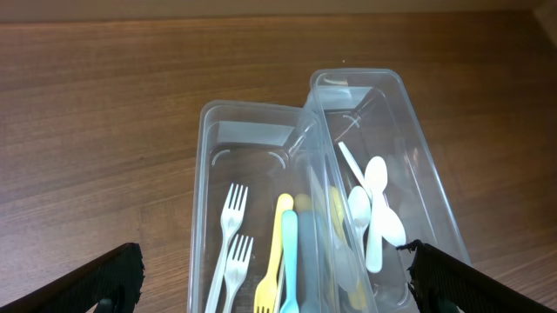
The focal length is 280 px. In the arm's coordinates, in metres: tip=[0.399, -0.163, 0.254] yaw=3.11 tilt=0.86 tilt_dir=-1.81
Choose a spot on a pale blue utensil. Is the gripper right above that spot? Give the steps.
Pale blue utensil: at (292, 216)
Going straight down, the gripper lands at: (225, 265)
Error right in the image ~ 0.078 m
Error up in the image ~ 0.059 m
Image right, in the arm's axes = (cos(yaw), sin(yaw)) = (cos(3.11), sin(3.11)) = (-1.000, 0.032)
Image up, in the arm's axes = (-sin(yaw), cos(yaw)) = (-0.032, -1.000)
Move = error right * image right + error up * image up = 0.078 * (-1.000, 0.032) + 0.059 * (-0.032, -1.000) = (-0.080, -0.057) m
Target = tip + move = (0.399, -0.163) + (-0.080, -0.057) = (0.319, -0.220) m
Length of the move = sqrt((-0.080)**2 + (-0.057)**2) = 0.098 m
Lined up (within 0.02 m)? 0.098 >= 0.02, so no
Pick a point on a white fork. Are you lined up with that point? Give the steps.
White fork: at (235, 205)
Going straight down, the gripper lands at: (225, 265)
Error right in the image ~ 0.007 m
Error up in the image ~ 0.073 m
Image right, in the arm's axes = (cos(yaw), sin(yaw)) = (cos(3.11), sin(3.11)) = (-1.000, 0.032)
Image up, in the arm's axes = (-sin(yaw), cos(yaw)) = (-0.032, -1.000)
Move = error right * image right + error up * image up = 0.007 * (-1.000, 0.032) + 0.073 * (-0.032, -1.000) = (-0.009, -0.073) m
Target = tip + move = (0.399, -0.163) + (-0.009, -0.073) = (0.390, -0.236) m
Length of the move = sqrt((-0.009)**2 + (-0.073)**2) = 0.074 m
Lined up (within 0.02 m)? 0.074 >= 0.02, so no
